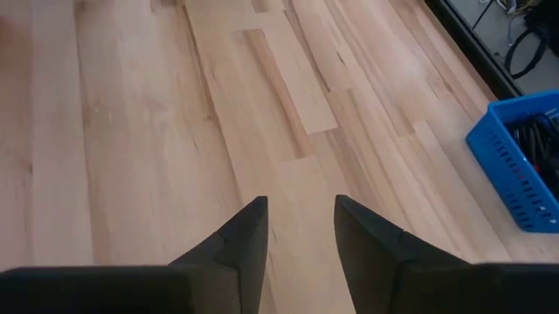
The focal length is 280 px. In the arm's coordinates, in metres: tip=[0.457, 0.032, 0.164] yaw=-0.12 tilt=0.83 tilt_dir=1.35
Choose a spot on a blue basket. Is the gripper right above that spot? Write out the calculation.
Blue basket: at (527, 196)
Where the gripper would land: (267, 260)
Gap right in the image ≈ 0.270 m
Gap up in the image ≈ 0.065 m
Image right, in the arm's axes = (cos(yaw), sin(yaw)) = (cos(-0.12), sin(-0.12)) = (0.993, -0.120)
Image up, in the arm's axes = (-sin(yaw), cos(yaw)) = (0.120, 0.993)
Move = gap right * image right + gap up * image up = 0.270 * (0.993, -0.120) + 0.065 * (0.120, 0.993) = (0.276, 0.032) m
Target = tip + move = (0.457, 0.032) + (0.276, 0.032) = (0.733, 0.064) m
Length of the move = sqrt(0.276^2 + 0.032^2) = 0.278 m
Lined up (within 0.02 m)? 0.278 >= 0.02, so no
